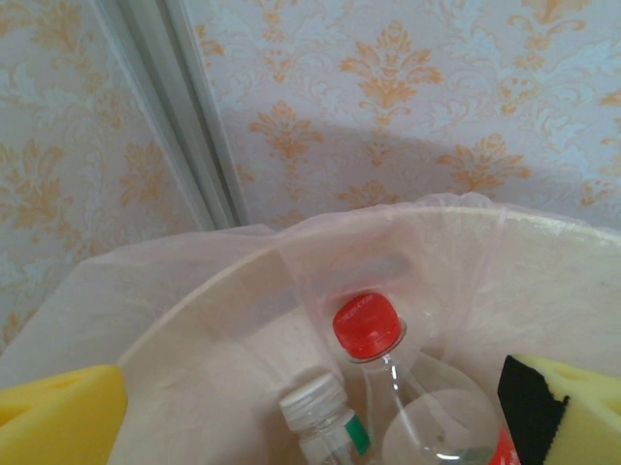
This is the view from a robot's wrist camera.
1. What is the distance between the camera and the red-capped bottle at pixel column 367, row 325?
[a] 13.4 in
[b] 6.8 in
b
2. What distance separates the spot at pixel column 482, row 359 from the camera?
[a] 8.2 in
[b] 4.4 in
a
3. In this picture, how far from the camera is the white-capped bottle at pixel column 315, row 405?
[a] 4.9 in
[b] 8.9 in
b
4. Nearer to camera: the spot at pixel column 247, row 89, or the spot at pixel column 465, row 59?
[a] the spot at pixel column 465, row 59
[b] the spot at pixel column 247, row 89
a
